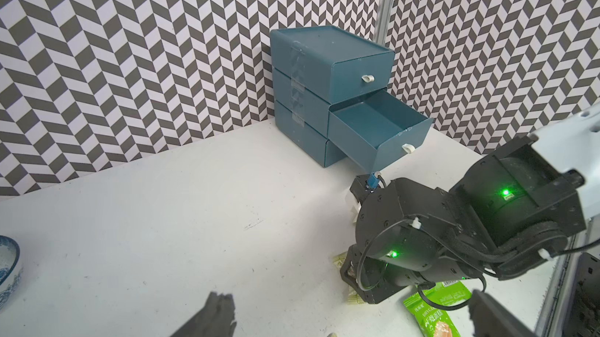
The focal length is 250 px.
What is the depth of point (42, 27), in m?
0.361
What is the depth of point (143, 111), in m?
0.498
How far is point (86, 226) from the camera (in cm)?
39.9
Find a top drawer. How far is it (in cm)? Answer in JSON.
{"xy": [341, 65], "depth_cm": 45.7}
